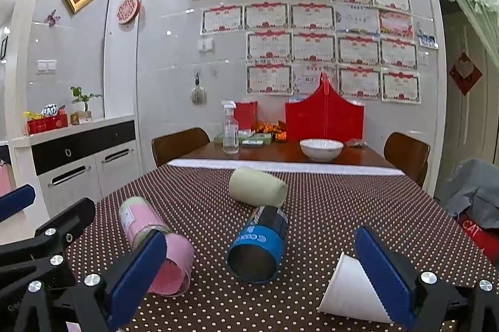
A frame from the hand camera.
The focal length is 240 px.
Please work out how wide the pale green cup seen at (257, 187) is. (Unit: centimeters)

7.3 cm

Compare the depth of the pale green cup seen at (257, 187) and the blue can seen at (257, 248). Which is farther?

the pale green cup

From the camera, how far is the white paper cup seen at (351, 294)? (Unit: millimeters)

193 mm

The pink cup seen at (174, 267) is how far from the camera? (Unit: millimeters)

259 mm

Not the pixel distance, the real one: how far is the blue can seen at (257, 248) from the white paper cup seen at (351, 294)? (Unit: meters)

0.123 m

